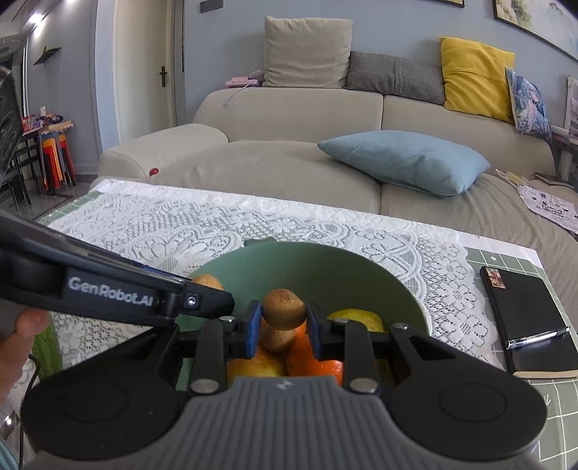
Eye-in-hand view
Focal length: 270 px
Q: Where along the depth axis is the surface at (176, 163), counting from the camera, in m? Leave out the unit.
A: 0.918
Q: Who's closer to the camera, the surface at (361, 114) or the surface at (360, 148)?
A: surface at (360, 148)
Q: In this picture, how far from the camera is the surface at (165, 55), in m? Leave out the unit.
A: 2.284
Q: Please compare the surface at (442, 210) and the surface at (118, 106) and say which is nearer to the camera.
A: surface at (442, 210)
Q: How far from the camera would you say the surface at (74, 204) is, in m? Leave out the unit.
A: 0.597
